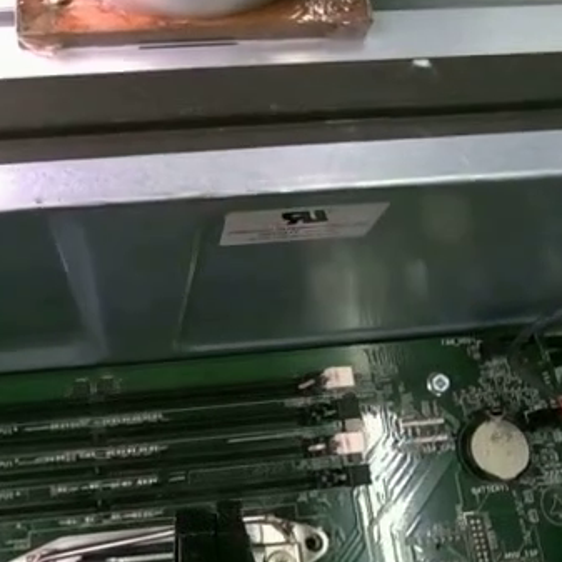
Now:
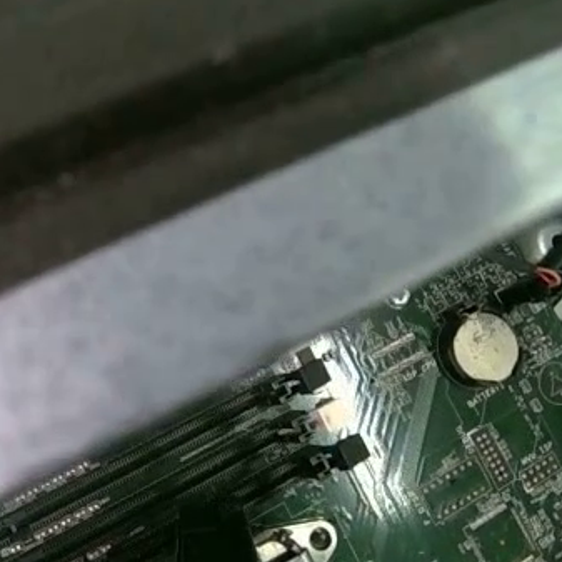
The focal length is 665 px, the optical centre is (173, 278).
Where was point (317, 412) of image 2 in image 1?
[341, 436]
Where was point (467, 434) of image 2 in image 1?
[463, 513]
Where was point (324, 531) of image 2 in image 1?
[319, 538]
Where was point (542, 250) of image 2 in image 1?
out of view
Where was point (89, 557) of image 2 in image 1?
[138, 481]
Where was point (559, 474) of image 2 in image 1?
out of view
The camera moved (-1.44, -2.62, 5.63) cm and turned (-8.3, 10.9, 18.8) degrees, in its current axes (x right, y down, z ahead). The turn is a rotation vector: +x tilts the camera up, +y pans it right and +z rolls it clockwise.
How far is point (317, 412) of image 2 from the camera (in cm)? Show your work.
In image 1: (341, 436)
Lens distortion: small
Without the rotation = (341, 436) rotated by (8.3, -10.9, -18.8) degrees = (235, 296)
Parallax in y = 296 − 412 = -116 px
Pixels from centre = 296 − 278 = 18 px
Depth = (focal length × move down − pixels from centre × move ahead) / parallax = (665 × (-2.62) − 18 × 5.63) / (-116) = (-1742.3 − 101.34) / (-116) = -1843.64 / (-116) = 15.9 cm
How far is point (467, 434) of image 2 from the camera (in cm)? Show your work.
In image 1: (463, 513)
Lens distortion: small
Without the rotation = (463, 513) rotated by (8.3, -10.9, -18.8) degrees = (357, 324)
Parallax in x = 357 − 467 = -110 px
Pixels from centre = 357 − 173 = 184 px
Depth = (focal length × move right − pixels from centre × move ahead) / parallax = (665 × (-1.44) − 184 × 5.63) / (-110) = (-957.6 − 1035.92) / (-110) = -1993.52 / (-110) = 18.1 cm
